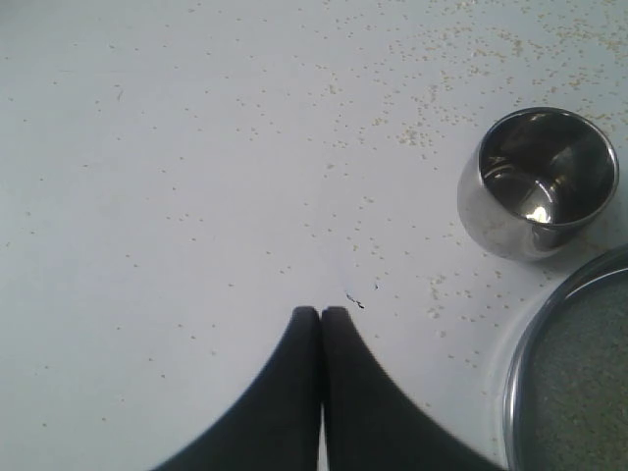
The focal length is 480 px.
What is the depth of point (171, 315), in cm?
32.1
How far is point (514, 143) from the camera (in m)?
0.282
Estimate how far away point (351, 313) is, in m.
0.308
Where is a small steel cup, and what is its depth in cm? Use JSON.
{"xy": [540, 177], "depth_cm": 30.4}
